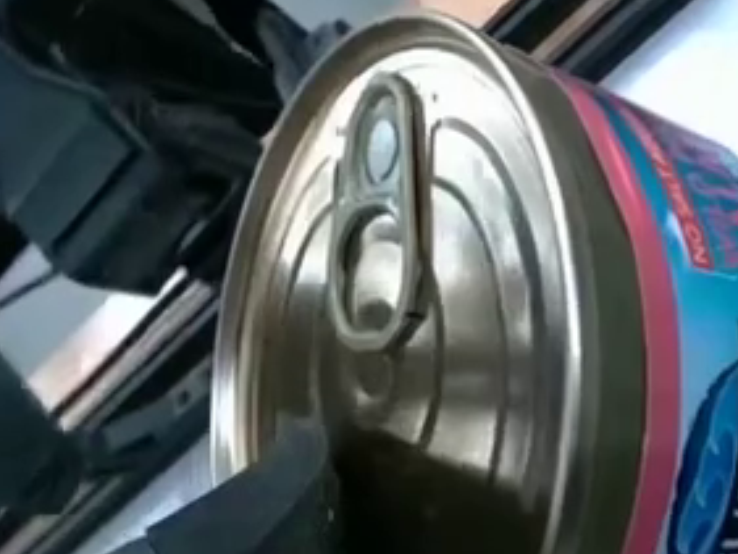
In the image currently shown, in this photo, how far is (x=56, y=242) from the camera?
0.383 metres

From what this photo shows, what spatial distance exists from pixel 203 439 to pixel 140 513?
0.062 meters

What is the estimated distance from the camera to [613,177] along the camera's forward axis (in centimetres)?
8.1

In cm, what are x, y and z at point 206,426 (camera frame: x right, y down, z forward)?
(-9.0, 8.6, 49.7)

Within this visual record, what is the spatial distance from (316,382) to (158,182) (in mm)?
284

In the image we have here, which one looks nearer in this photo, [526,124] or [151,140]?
[526,124]

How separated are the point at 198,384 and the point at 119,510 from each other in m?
0.104

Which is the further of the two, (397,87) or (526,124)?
(397,87)

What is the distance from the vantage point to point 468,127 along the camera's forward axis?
0.092m

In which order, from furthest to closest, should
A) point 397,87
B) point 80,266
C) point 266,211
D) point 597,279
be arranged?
point 80,266, point 266,211, point 397,87, point 597,279

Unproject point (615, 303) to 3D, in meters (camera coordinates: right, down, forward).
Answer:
(0.023, 0.002, 0.075)

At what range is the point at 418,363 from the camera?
0.307 feet

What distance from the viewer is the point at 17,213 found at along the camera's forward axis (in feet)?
1.250

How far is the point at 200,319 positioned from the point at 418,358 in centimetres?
41.9

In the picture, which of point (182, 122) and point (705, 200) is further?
point (182, 122)

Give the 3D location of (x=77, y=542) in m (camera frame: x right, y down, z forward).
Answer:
(-0.176, 0.163, 0.539)

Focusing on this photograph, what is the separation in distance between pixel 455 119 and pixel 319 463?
1.61 inches

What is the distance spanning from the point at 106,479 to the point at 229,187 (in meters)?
0.209

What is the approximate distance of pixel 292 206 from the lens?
0.128 meters

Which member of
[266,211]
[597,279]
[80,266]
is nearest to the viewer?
[597,279]

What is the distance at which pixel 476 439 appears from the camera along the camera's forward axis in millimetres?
84

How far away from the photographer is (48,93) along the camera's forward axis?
37.5cm

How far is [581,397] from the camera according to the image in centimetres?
7.2
